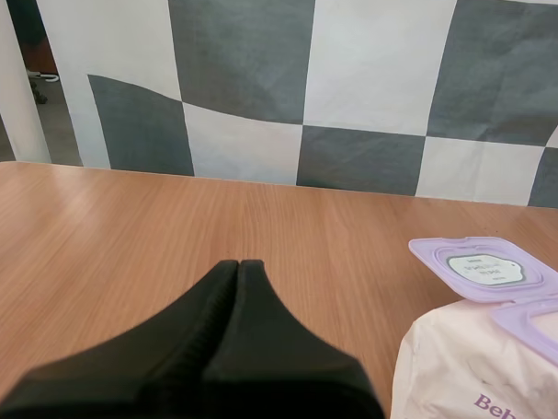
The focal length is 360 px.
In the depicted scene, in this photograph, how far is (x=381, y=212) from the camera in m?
0.43

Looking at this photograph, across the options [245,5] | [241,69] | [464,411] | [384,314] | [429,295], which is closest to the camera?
[464,411]

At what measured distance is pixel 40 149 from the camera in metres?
0.49

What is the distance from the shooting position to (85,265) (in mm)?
312

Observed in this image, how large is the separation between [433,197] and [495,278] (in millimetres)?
244

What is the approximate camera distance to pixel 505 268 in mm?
252

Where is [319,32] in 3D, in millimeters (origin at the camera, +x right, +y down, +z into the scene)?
(46, -199, 397)

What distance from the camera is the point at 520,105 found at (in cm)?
42.6

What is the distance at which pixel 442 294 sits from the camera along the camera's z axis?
318 mm

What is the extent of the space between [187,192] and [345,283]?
8.47 inches

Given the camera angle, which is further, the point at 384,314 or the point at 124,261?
the point at 124,261

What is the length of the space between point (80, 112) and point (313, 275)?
1.232 feet

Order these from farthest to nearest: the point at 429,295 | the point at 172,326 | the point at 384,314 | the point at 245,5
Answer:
1. the point at 245,5
2. the point at 429,295
3. the point at 384,314
4. the point at 172,326

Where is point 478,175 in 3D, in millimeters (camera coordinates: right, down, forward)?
(261, -44, 459)

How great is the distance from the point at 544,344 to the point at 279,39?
1.204 ft

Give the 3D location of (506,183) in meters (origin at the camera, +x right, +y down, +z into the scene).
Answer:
(0.302, -0.034, 0.462)

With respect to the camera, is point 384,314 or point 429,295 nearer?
point 384,314

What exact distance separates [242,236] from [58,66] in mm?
321

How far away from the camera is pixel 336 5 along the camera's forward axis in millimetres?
386

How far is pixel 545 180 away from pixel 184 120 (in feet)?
1.56

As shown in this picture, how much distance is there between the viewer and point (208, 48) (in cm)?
40.4

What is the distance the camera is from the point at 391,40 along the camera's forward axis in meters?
0.40

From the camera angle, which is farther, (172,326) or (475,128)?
(475,128)
